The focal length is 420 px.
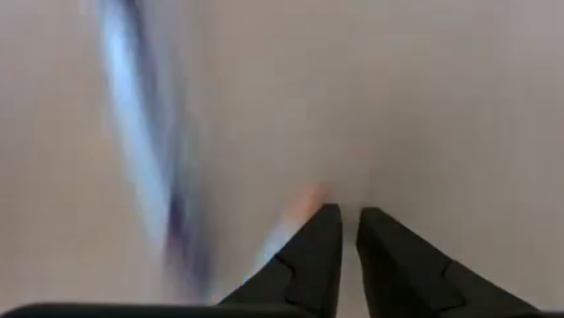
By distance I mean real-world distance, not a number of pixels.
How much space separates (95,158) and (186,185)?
31 mm

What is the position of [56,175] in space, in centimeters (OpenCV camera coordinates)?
(-6.9, 0.5, 13.4)

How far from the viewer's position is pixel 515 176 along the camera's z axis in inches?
4.08

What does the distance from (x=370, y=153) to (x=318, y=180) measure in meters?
0.016

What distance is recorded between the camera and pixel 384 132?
0.363ft

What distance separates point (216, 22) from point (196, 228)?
59 millimetres

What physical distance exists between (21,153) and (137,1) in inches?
2.37

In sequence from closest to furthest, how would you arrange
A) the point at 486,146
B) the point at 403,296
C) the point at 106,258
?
the point at 403,296 < the point at 486,146 < the point at 106,258

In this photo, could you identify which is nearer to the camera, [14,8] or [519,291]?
[519,291]

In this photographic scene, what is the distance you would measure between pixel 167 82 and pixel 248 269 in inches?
2.30

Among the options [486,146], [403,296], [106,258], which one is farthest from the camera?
[106,258]

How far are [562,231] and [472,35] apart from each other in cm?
5.5

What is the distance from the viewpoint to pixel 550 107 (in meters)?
0.101

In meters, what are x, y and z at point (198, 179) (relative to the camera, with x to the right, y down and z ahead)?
(-0.024, 0.006, 0.123)

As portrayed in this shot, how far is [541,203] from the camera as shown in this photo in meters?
0.103

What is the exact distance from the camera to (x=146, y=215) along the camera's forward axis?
0.128 meters

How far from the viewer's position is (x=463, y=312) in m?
0.055

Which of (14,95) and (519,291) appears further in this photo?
(14,95)

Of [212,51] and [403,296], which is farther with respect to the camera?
[212,51]

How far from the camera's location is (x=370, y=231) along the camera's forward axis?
3.59 inches

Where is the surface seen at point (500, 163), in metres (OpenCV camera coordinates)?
(0.056, 0.001, 0.104)

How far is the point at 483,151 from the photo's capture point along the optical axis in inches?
4.13

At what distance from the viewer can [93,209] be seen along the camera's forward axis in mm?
132
